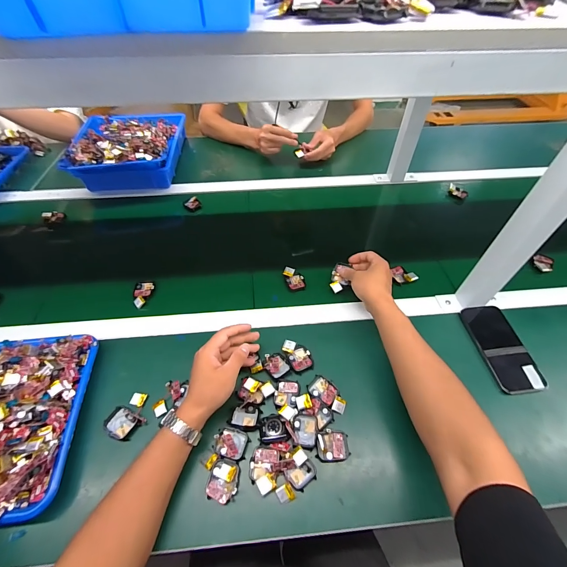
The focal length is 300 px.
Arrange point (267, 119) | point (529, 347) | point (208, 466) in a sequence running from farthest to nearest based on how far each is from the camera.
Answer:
1. point (267, 119)
2. point (529, 347)
3. point (208, 466)

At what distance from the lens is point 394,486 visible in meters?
0.392

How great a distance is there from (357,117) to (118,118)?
727 mm

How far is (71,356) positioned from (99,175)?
47.7 cm

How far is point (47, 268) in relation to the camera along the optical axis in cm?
134.8

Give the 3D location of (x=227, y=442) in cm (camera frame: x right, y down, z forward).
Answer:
(-7.9, 22.4, 42.1)

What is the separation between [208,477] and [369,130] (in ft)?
3.412

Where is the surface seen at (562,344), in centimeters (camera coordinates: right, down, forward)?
(48.0, 10.4, 51.6)

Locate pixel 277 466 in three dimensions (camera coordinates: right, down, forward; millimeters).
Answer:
(-8, 243, 398)

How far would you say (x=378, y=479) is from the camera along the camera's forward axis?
0.400 meters

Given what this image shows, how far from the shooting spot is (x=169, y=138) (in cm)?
82.6

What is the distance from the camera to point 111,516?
32.5 cm

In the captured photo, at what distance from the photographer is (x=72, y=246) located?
122.2 cm

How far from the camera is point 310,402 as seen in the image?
1.453 ft

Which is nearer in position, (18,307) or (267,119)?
(18,307)

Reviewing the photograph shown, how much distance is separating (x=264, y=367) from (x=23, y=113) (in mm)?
952

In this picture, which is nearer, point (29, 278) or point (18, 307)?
point (18, 307)

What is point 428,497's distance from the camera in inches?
14.62

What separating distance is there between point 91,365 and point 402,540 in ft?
3.198

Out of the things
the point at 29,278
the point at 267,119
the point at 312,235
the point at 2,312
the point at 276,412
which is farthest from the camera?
the point at 29,278

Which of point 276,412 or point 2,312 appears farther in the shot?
point 2,312

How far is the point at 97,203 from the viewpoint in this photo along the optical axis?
0.840m

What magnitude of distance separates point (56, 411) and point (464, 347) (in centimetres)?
65.3
